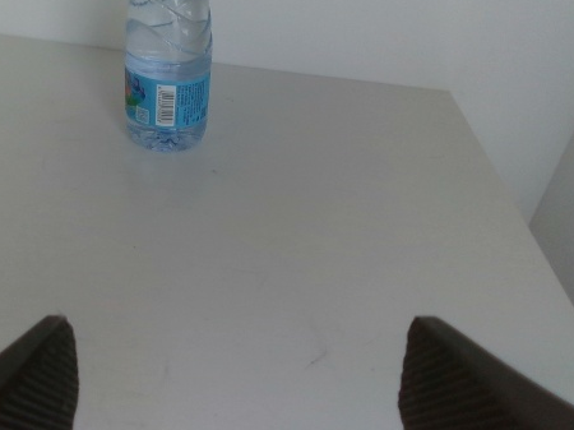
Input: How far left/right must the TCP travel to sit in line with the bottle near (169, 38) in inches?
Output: left 1.5
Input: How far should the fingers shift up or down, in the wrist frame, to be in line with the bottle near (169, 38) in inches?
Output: up 1.6
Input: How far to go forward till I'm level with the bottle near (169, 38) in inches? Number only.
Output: 12.3
